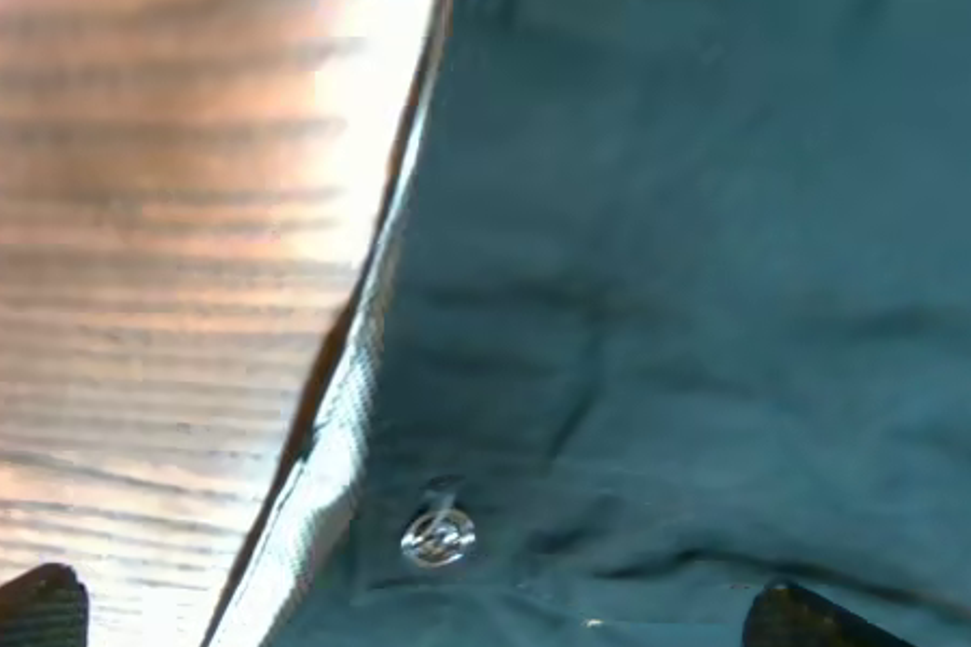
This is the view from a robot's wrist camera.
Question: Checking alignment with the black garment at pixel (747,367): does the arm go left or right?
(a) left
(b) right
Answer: b

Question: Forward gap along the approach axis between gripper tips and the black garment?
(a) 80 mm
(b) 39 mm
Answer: a

